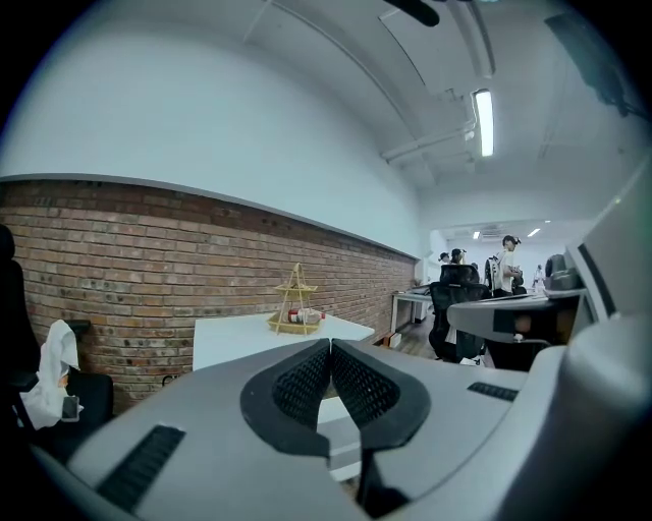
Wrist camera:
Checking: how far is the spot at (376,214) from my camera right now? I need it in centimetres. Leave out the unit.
171.8
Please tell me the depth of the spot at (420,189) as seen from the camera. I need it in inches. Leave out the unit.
119.0
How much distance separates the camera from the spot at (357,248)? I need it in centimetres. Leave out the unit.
165.7
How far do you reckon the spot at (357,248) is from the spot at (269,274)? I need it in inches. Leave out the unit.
39.1
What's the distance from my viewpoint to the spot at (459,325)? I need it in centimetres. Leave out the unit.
12.2
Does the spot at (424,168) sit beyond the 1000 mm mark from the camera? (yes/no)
Yes.
